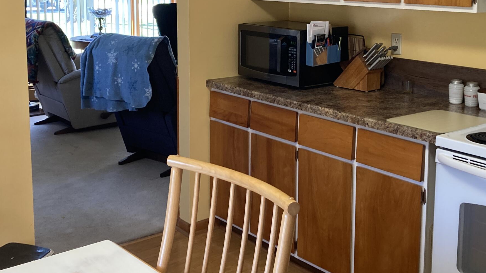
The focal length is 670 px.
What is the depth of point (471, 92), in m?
3.149
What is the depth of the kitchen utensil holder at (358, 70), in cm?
363.9
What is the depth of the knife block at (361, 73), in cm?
363.9
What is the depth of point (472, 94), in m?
3.149
